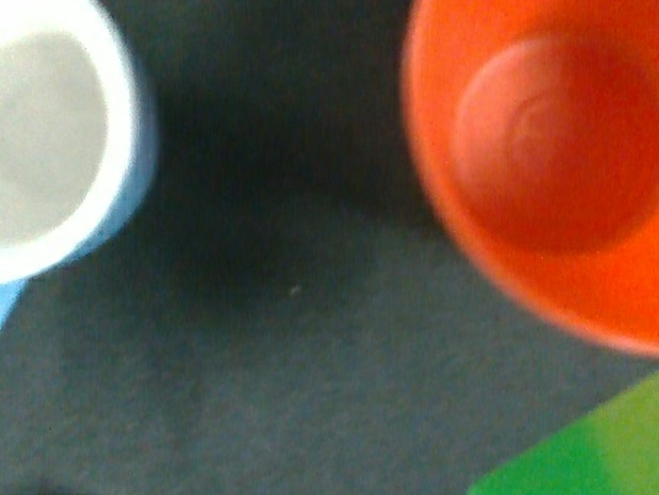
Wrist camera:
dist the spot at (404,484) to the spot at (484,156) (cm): 8
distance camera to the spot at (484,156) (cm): 20
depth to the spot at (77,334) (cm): 21
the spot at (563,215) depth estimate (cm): 20
